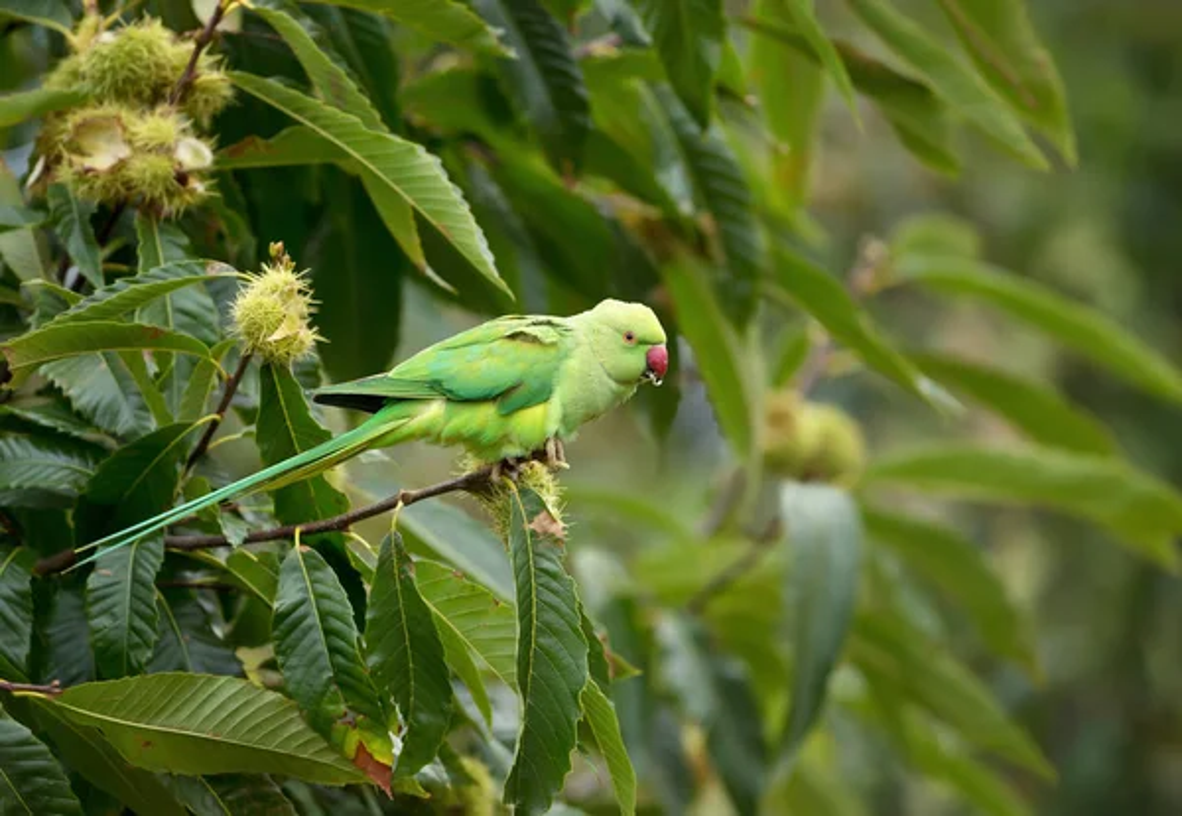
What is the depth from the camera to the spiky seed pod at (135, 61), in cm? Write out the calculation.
Opposite edges: (80, 58), (188, 58)
Real span parallel to the image plane ≈ 6.3 cm
Apparent span = 188 - 80 = 108 px
Focal length ≈ 14760 px
Distance = focal length · real span / apparent span = 14760 · 6.3 / 108 = 861.0 cm
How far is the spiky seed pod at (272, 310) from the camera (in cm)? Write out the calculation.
Opposite edges: (277, 242), (277, 362)
Real span parallel to the image plane ≈ 6.9 cm
Apparent span = 362 - 242 = 120 px
Distance = focal length · real span / apparent span = 14760 · 6.9 / 120 = 848.7 cm
